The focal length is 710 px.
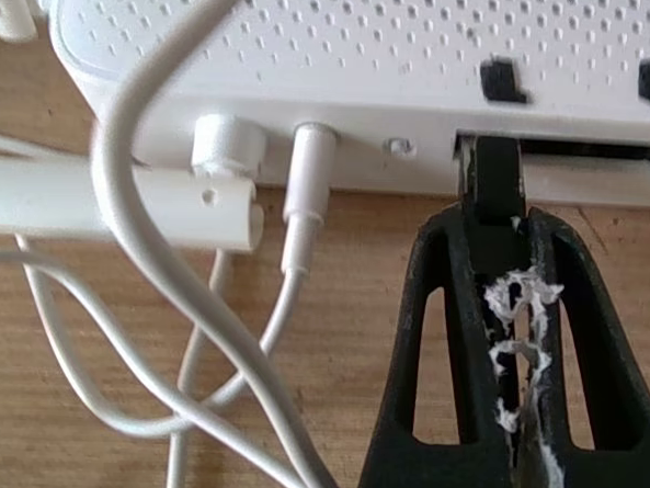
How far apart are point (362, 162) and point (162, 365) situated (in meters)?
0.06

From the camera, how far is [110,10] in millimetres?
141

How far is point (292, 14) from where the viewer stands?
0.447 feet

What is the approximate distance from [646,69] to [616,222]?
40 millimetres

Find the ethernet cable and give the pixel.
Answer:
(488, 176)

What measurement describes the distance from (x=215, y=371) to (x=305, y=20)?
0.07 metres

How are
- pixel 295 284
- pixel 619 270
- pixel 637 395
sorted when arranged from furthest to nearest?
pixel 619 270, pixel 295 284, pixel 637 395

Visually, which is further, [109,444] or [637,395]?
[109,444]

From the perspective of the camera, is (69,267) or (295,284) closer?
(295,284)

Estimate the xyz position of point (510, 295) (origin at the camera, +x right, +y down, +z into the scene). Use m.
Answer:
(0.026, 0.007, 0.098)

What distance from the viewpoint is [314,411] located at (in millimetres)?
142

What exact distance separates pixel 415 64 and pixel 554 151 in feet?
0.11

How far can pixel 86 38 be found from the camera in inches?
5.48

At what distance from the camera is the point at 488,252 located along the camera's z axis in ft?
0.34

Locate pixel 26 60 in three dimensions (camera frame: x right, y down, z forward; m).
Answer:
(-0.069, -0.043, 0.181)

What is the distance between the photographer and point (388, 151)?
0.467ft

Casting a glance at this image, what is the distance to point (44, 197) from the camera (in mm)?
136

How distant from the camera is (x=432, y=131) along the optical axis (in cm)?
13.3
